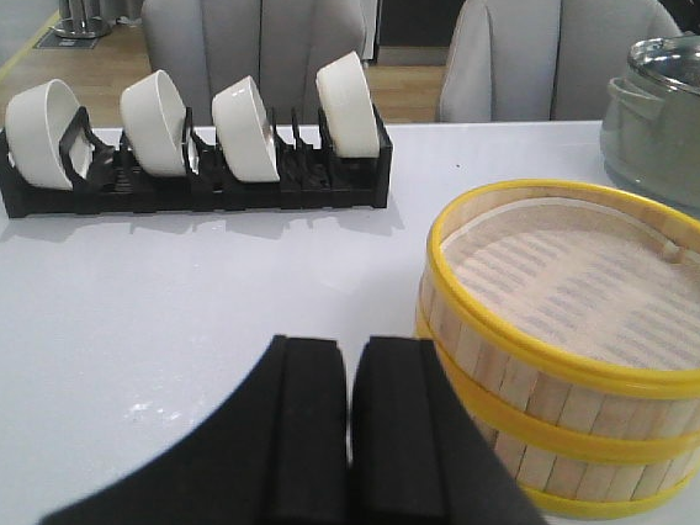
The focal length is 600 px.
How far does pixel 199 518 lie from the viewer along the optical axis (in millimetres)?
66

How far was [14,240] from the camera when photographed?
0.601m

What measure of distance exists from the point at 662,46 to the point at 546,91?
1.054 feet

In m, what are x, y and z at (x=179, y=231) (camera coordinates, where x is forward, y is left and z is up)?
(0.632, 0.178, 0.033)

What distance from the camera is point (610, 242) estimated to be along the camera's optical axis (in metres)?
0.485

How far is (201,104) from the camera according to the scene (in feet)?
4.830

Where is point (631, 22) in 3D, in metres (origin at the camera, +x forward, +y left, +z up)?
(1.034, -0.484, 0.412)

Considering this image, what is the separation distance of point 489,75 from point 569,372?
797mm

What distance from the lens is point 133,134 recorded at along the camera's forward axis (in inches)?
24.41

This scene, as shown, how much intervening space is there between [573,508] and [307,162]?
0.475m

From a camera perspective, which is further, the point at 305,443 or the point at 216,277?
the point at 216,277

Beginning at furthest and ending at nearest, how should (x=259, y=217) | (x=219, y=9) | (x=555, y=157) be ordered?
(x=219, y=9) → (x=555, y=157) → (x=259, y=217)

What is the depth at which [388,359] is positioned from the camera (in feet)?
0.343

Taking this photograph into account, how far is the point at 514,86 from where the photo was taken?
1049mm

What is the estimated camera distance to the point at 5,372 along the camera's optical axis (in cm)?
46.4

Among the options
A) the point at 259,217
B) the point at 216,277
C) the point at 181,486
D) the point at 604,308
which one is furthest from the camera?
the point at 259,217

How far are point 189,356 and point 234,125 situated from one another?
25.2 centimetres

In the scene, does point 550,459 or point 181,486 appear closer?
point 181,486

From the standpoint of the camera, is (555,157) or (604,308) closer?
(604,308)

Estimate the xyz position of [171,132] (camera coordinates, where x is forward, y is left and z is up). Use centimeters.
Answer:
(63.3, 18.7, 13.7)

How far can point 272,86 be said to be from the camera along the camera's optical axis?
1.489 m

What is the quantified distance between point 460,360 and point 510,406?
4.1 cm

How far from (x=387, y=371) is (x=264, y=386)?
2.1 centimetres
